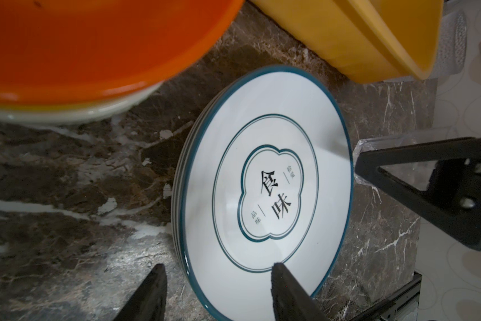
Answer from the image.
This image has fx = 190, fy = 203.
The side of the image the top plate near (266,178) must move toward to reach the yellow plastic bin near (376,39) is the right.
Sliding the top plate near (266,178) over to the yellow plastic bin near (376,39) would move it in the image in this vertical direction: up.
